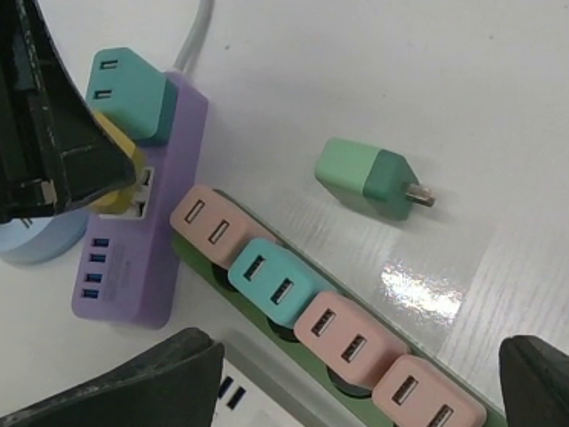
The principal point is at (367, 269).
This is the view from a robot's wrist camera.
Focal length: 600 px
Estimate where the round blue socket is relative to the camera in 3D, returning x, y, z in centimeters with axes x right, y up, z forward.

[-21.9, 1.7, 38.0]

